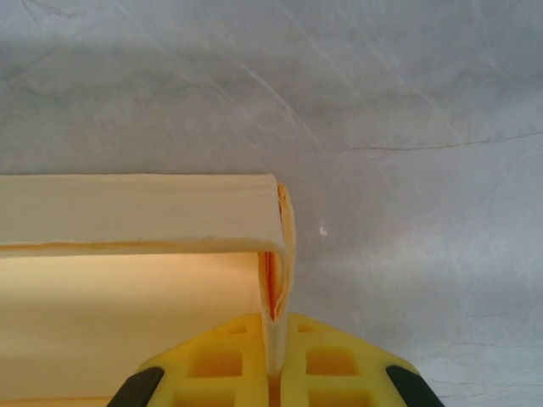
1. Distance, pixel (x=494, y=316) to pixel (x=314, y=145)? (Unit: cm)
approx. 10.1 centimeters
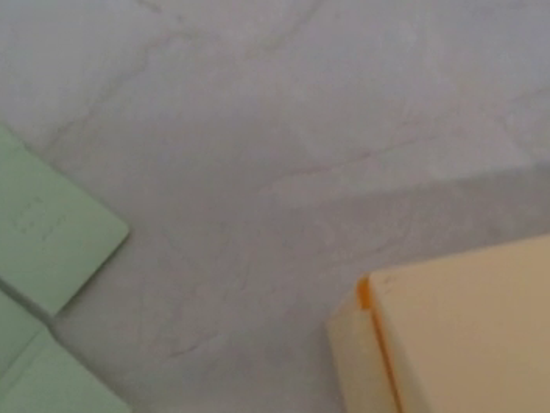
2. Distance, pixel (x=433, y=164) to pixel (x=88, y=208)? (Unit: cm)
approx. 11.1 centimeters
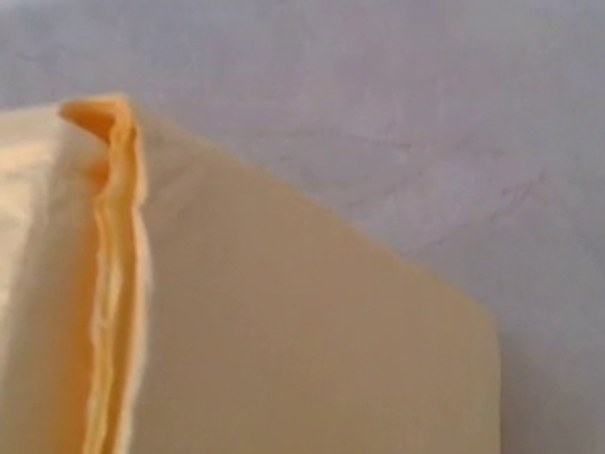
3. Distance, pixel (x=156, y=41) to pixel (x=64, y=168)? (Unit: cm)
approx. 14.6 centimeters
